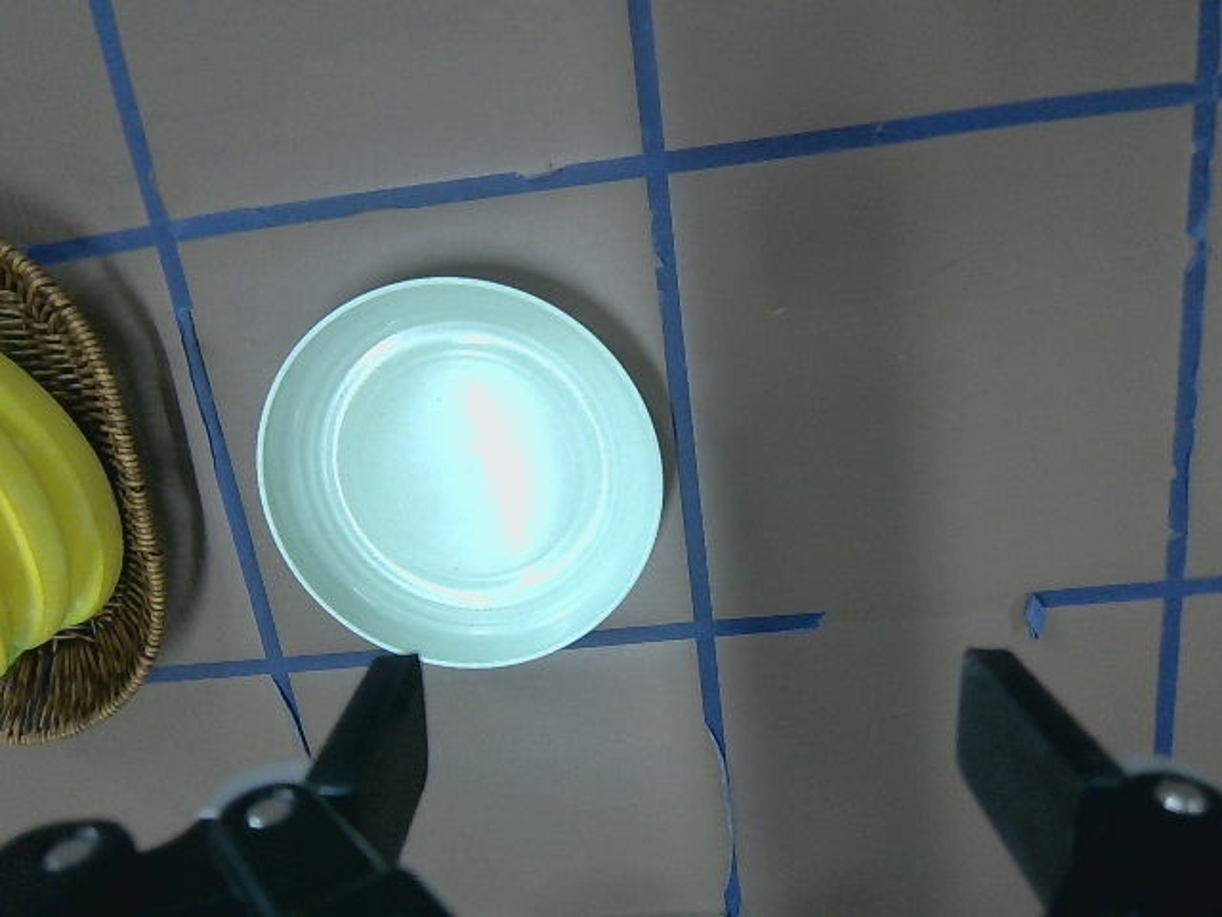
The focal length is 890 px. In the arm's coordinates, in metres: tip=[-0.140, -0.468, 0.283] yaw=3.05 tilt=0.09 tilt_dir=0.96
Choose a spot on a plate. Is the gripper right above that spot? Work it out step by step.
Plate: at (461, 463)
Where the gripper would land: (688, 370)
Gap right in the picture ≈ -0.113 m
Gap up in the picture ≈ -0.044 m
Picture right, in the arm's axes = (cos(yaw), sin(yaw)) = (cos(3.05), sin(3.05)) = (-0.996, 0.091)
Picture up, in the arm's axes = (-sin(yaw), cos(yaw)) = (-0.091, -0.996)
Move = gap right × picture right + gap up × picture up = -0.113 × (-0.996, 0.091) + (-0.044) × (-0.091, -0.996) = (0.117, 0.034) m
Target = tip + move = (-0.140, -0.468) + (0.117, 0.034) = (-0.023, -0.434) m
Length of the move = √(0.117² + 0.034²) = 0.122 m
Lined up (within 0.02 m)? 0.122 ≥ 0.02, so no
